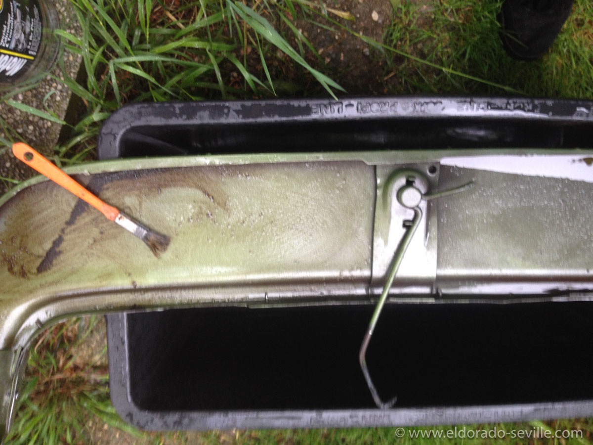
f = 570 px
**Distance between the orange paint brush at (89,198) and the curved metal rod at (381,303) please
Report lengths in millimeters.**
They're about 377 mm apart.

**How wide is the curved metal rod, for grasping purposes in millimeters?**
Something like 6 mm.

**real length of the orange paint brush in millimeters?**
227 mm.

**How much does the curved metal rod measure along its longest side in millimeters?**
close to 246 mm

